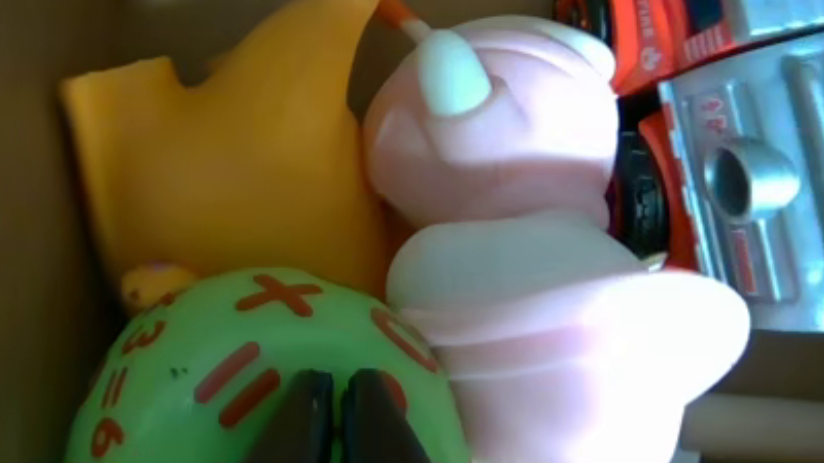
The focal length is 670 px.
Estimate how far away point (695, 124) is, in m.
0.128
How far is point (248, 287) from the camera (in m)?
0.106
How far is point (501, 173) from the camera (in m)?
0.130
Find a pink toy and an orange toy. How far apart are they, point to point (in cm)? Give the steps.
Pink toy: pixel (581, 342), depth ≈ 10.8 cm
Orange toy: pixel (221, 159), depth ≈ 13.6 cm
Offset in the image plane ≈ 6.9 cm
Depth offset = 13.6 − 10.8 = 2.8 cm
Straight-line distance = √(offset in the image plane² + depth offset²) = √(6.9² + 2.8²) = 7.4 cm
